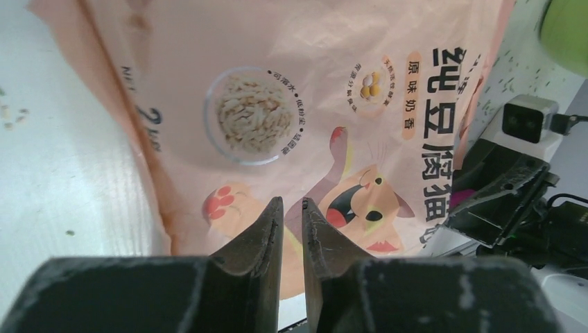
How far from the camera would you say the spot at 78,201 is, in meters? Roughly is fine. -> approximately 0.18 m
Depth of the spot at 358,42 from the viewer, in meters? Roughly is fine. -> approximately 0.18 m
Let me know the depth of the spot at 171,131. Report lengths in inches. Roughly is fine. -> approximately 6 in
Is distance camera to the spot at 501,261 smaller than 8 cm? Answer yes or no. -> yes
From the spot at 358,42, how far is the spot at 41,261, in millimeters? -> approximately 236 mm
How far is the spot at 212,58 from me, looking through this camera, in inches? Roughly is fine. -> approximately 6 in
